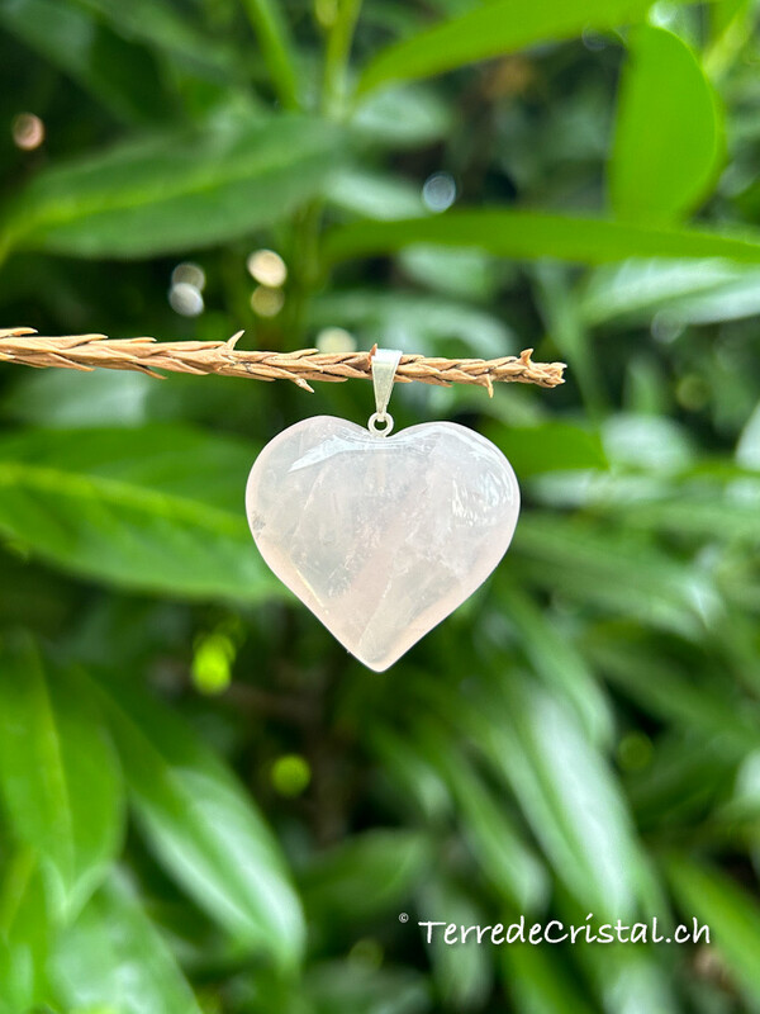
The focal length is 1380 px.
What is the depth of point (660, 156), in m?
0.237
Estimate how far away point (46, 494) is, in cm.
22.5
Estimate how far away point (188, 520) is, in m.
0.222
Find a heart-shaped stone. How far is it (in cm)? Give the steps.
Position in the image: (380, 525)
Edges: (248, 520), (512, 532)
Span in the image = sqrt((512 - 248)^2 + (532 - 520)^2) = 264 px
Physical span ≈ 3.1 cm
Depth = focal length * physical span / span in the image = 1380 * 3.1 / 264 = 16.2 cm
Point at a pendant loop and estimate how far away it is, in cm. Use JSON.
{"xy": [383, 388], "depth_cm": 15.4}
